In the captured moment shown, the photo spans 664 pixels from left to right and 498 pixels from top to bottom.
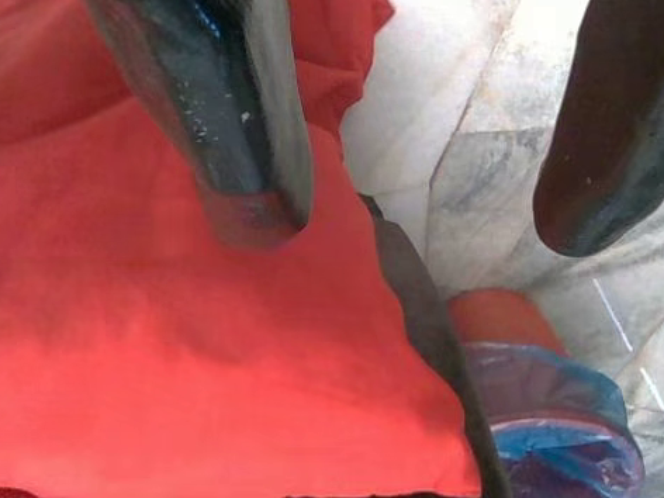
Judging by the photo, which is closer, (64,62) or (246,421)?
(246,421)

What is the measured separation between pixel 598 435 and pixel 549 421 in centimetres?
6.2

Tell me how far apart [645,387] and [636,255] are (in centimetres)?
28.9

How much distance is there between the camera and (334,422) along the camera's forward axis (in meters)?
0.24

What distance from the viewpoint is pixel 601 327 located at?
833mm

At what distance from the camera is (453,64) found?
612 mm

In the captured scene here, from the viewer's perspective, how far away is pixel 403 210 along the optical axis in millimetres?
729

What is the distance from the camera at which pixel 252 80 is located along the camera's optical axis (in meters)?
0.06

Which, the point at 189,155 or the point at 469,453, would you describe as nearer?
the point at 189,155

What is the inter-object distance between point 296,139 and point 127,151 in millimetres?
215

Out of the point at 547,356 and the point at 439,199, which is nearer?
the point at 547,356

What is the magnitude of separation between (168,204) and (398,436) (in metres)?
0.15

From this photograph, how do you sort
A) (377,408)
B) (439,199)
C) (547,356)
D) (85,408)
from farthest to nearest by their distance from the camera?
1. (439,199)
2. (547,356)
3. (377,408)
4. (85,408)

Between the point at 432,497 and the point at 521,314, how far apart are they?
0.47m

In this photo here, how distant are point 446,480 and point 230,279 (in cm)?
14.0

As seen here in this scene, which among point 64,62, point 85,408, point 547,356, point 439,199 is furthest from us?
point 439,199

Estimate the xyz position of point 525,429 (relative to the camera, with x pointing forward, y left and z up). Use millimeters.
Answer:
(559, -200, -188)

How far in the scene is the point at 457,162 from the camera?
0.68 meters

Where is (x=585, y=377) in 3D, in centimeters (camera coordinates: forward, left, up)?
(60.8, -28.9, -14.7)

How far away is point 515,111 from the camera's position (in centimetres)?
64.1

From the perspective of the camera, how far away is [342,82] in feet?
1.65

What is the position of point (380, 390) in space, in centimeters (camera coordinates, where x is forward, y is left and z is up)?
(25.3, -2.2, -6.5)

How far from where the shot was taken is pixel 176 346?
22.5 centimetres
